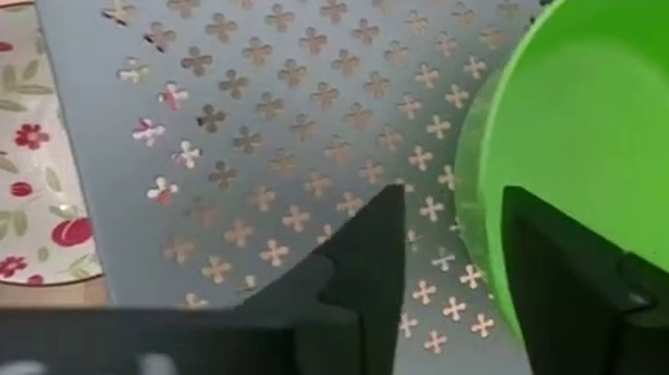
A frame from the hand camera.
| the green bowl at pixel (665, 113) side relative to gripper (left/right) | right |
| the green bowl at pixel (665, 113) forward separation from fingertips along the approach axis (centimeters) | 6.6 |
